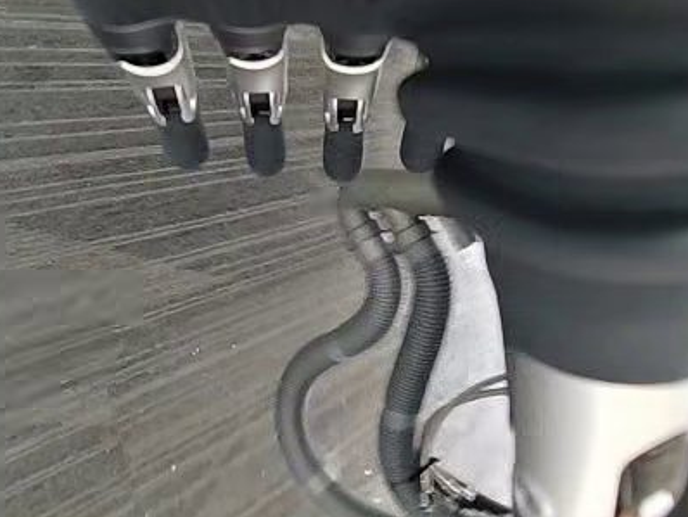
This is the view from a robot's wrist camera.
- As seen in the photo, which lies farther from the camera: the surface at (109, 268) or the surface at (631, 144)?
- The surface at (109, 268).
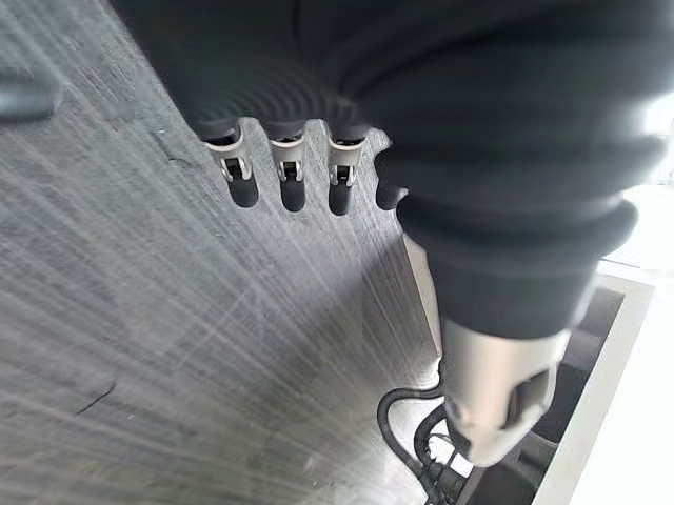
- As seen in the photo, which lies farther from the camera: the surface at (391, 155) or the surface at (40, 444)?
- The surface at (40, 444).
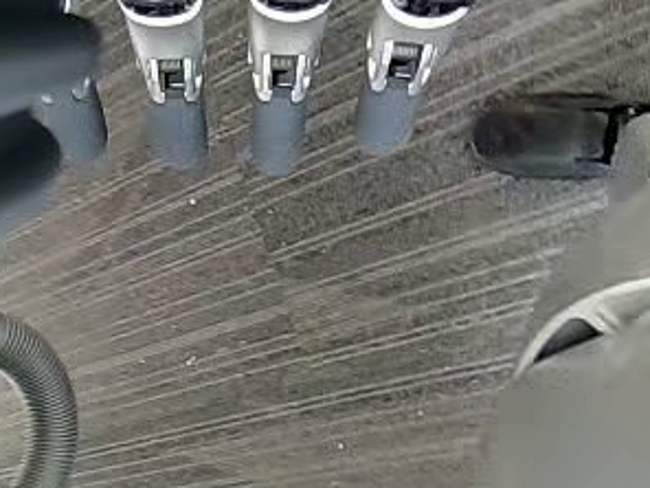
- As seen in the photo, which lies farther from the camera: the surface at (615, 51) or the surface at (88, 174)?
- The surface at (88, 174).
